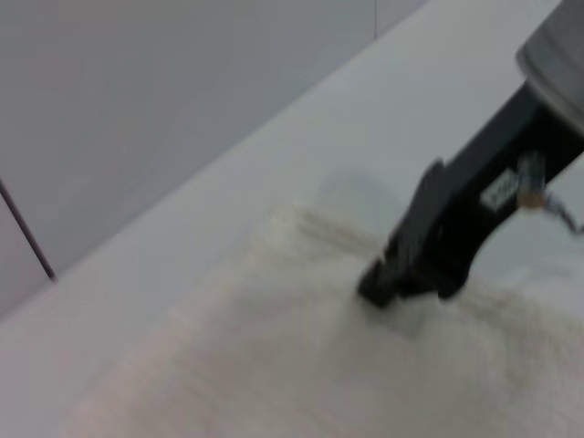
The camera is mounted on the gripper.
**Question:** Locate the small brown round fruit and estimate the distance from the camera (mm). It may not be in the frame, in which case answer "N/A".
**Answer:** N/A

**Question:** Is the spot at column 88, row 420 more remote from the camera than the spot at column 122, row 75?
**Answer:** No.

**Question:** Point to the towel, then give the depth in mm. It may not be in the frame, in which case answer "N/A".
**Answer:** column 273, row 365, 296mm

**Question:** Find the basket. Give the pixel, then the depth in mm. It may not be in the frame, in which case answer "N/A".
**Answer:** N/A

**Question:** depth check: the spot at column 55, row 400 vs the spot at column 469, row 44, which is farther
Tell me briefly.
**Answer:** The spot at column 469, row 44 is more distant.

